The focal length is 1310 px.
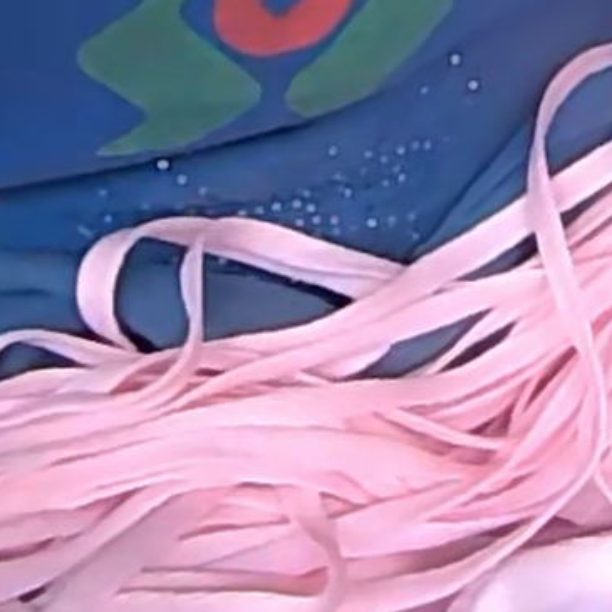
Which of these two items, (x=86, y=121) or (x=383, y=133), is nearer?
(x=86, y=121)

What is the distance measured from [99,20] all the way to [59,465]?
3.49 inches

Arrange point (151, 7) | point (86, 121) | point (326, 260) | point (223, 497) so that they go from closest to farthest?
point (151, 7), point (86, 121), point (223, 497), point (326, 260)

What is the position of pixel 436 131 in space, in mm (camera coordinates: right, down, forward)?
(29, -38, 290)

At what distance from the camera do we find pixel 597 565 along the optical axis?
270 millimetres

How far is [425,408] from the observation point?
0.284 meters

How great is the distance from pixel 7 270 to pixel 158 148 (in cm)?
4.8

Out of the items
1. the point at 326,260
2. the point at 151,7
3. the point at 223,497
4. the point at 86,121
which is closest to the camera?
the point at 151,7

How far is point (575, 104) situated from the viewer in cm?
30.5

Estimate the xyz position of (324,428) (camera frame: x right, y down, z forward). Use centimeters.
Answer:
(0.4, 2.5, 27.2)

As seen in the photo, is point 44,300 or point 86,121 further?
point 44,300

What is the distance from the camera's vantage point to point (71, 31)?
0.212 meters

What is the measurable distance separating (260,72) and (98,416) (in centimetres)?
7.6

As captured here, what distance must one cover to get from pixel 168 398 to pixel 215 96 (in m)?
0.063

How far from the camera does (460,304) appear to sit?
0.289 meters

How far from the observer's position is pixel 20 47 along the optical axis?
21.4 cm

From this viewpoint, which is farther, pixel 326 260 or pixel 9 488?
pixel 326 260

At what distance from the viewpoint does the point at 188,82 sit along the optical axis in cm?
23.1

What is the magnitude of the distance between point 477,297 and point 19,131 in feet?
0.344

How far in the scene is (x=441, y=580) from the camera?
26.7 centimetres

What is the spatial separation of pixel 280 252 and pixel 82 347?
4.7cm

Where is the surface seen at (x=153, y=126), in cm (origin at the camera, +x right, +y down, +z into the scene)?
(-2.7, -3.2, 24.3)

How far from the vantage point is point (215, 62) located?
0.745 feet
